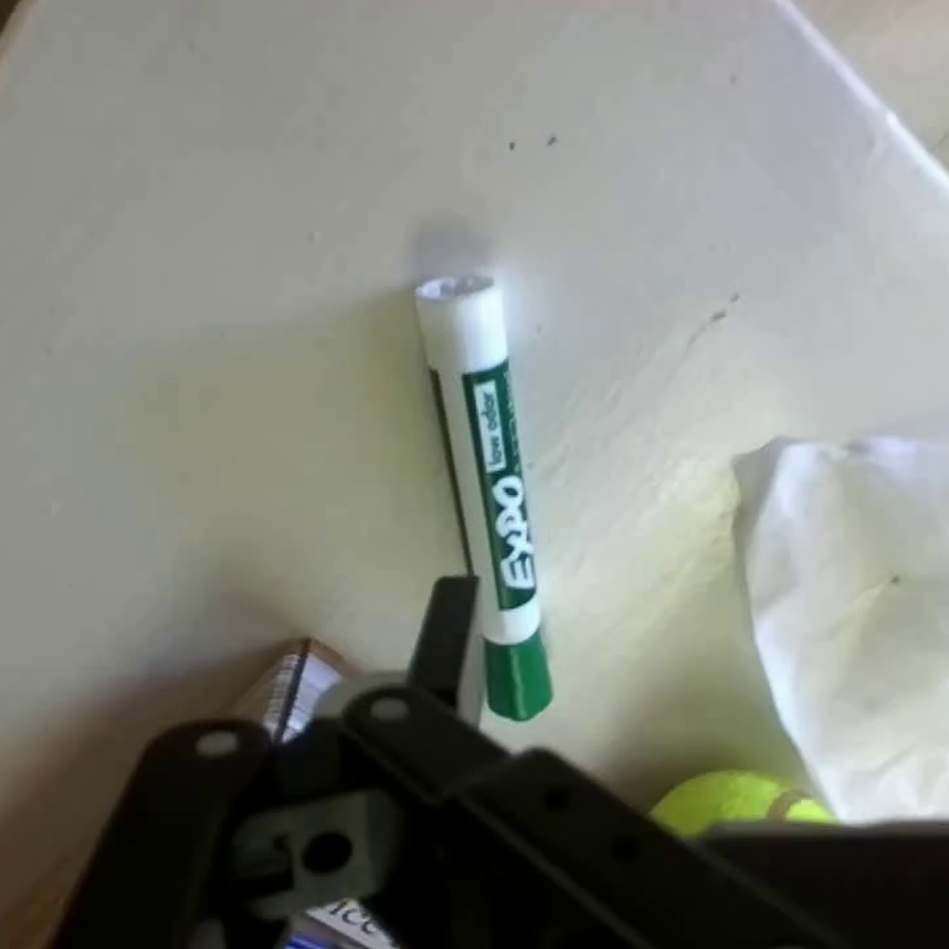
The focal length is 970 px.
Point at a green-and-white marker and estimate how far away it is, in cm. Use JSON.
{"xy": [461, 308], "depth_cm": 20.1}
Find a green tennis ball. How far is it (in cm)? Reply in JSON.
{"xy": [719, 796], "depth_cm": 25.8}
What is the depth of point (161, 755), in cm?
10.6
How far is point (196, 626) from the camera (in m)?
0.262
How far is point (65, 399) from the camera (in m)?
0.230
